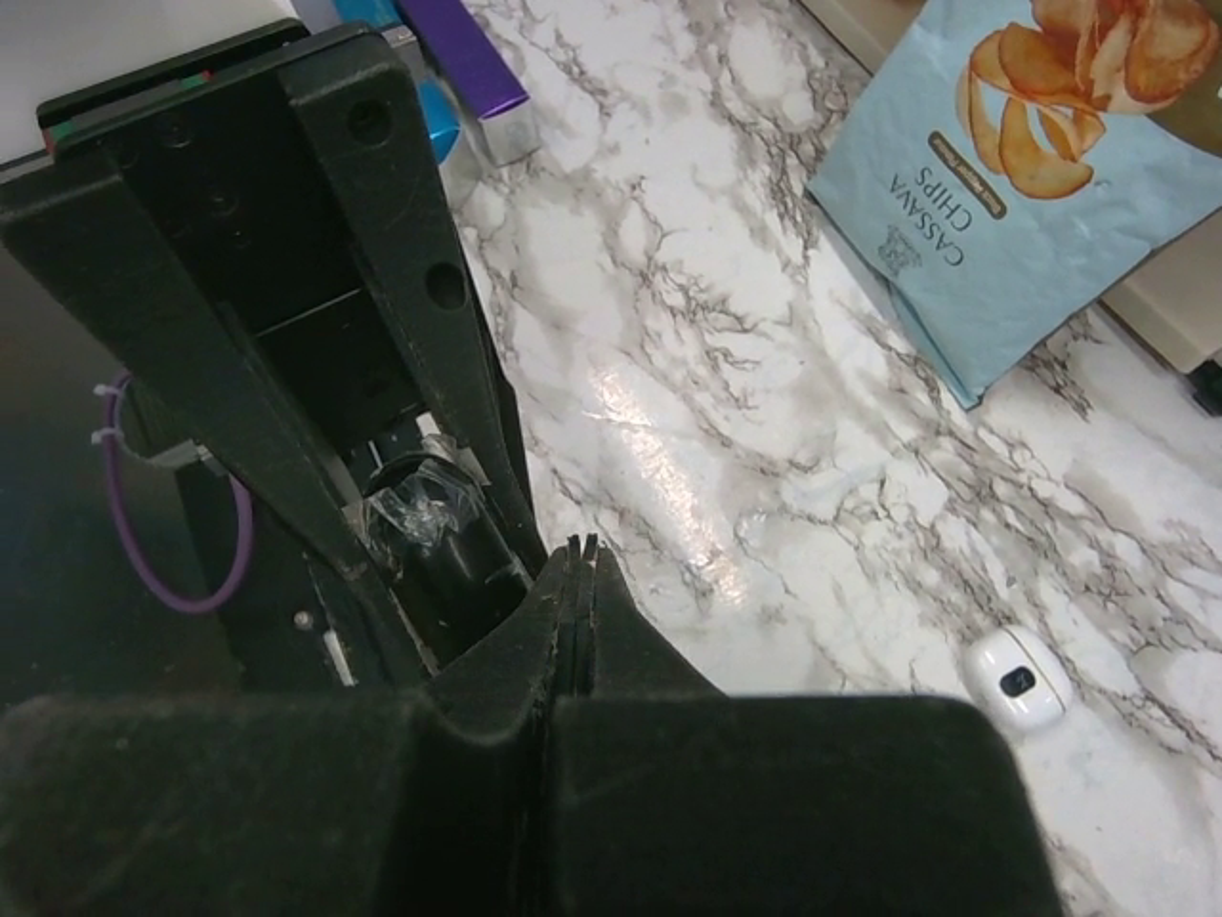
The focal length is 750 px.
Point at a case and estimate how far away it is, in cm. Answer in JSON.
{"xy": [430, 535], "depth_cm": 14.7}
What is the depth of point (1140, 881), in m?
0.383
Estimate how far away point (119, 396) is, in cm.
51.6
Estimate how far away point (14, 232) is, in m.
0.116
